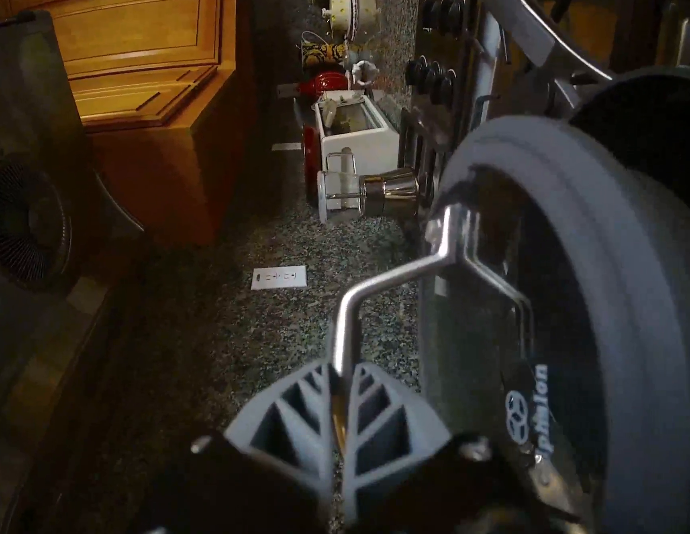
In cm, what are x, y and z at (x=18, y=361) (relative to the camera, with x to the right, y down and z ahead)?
(-45.8, 13.4, 48.0)

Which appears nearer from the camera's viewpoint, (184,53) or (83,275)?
(83,275)

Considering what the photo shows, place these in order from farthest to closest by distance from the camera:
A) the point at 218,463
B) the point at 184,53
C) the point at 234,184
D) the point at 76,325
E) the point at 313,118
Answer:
the point at 184,53 > the point at 234,184 > the point at 313,118 > the point at 76,325 > the point at 218,463

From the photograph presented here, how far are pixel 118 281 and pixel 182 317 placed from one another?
0.16 m

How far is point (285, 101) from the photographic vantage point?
1.92 m

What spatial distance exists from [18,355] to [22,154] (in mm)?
308

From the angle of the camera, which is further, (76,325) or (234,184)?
(234,184)

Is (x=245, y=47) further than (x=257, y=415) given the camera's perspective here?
Yes

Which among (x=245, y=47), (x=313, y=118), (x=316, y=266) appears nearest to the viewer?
(x=316, y=266)

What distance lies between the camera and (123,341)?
0.65 meters

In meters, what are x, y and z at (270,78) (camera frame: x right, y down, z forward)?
(-0.359, -0.924, 1.845)

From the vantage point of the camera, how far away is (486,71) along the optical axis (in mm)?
455

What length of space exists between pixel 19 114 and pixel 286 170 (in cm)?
81.1

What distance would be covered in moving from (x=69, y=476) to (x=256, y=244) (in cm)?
58.6

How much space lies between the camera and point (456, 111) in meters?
0.53

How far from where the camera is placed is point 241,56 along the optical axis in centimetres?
142.8

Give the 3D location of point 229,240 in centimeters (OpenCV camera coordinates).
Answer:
(-27.3, -6.1, 91.9)

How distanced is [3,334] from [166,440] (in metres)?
0.27

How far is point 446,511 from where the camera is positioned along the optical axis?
0.200 feet

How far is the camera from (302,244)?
90.5 cm

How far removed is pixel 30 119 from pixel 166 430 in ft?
1.78

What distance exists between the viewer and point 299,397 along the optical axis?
0.344ft

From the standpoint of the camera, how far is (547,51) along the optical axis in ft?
0.55
